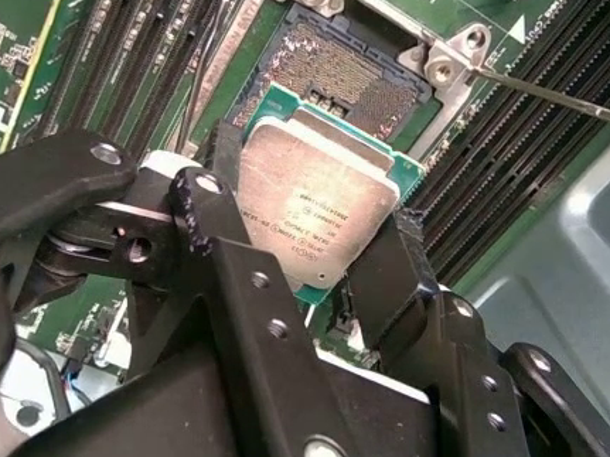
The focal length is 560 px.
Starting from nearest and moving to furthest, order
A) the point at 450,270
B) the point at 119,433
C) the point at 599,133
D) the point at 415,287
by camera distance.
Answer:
the point at 119,433
the point at 415,287
the point at 599,133
the point at 450,270

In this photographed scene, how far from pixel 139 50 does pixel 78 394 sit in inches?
6.85

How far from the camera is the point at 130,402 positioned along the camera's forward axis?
64 mm

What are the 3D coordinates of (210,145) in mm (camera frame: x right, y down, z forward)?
(-23, -20, 132)

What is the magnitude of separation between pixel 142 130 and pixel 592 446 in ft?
0.48

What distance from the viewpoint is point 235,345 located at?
0.243ft

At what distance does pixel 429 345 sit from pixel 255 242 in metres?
0.06

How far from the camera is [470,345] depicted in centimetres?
11.0

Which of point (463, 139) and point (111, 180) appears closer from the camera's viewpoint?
point (111, 180)

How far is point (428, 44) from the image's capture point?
0.556 feet

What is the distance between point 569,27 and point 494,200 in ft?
0.20

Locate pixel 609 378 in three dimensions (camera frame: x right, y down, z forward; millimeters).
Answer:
(85, 42, 161)

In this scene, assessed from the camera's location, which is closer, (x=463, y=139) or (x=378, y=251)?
(x=378, y=251)

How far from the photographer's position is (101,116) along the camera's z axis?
0.17 metres

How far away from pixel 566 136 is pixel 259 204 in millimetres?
113

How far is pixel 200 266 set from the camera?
3.58 inches

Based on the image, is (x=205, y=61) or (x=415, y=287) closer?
(x=415, y=287)

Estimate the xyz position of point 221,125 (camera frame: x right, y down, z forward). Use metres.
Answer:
(-0.021, -0.025, 0.136)

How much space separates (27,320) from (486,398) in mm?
192

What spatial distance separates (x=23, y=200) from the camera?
0.266ft

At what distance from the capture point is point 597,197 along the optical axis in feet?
0.65

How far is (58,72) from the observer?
163 millimetres

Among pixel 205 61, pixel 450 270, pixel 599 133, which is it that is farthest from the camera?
pixel 450 270
